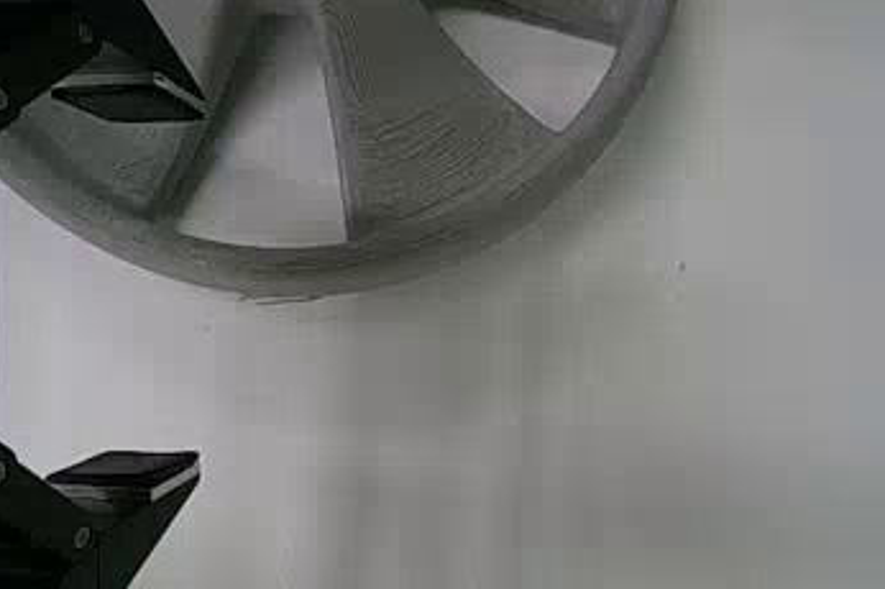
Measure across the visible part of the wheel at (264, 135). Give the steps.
Physical size ≈ 21.7 cm
Edges: (6, 135), (612, 135)
Size in the image = 612 - 6 = 606 px
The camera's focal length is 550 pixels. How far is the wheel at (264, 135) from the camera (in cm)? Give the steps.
Depth = focal length × physical size / size in the image = 550 × 21.7 / 606 = 19.7 cm
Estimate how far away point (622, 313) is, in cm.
23.5
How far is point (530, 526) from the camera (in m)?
0.225
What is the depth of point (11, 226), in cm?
23.2
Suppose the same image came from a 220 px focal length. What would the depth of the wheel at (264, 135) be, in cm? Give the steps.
Depth = focal length × physical size / size in the image = 220 × 21.7 / 606 = 7.9 cm
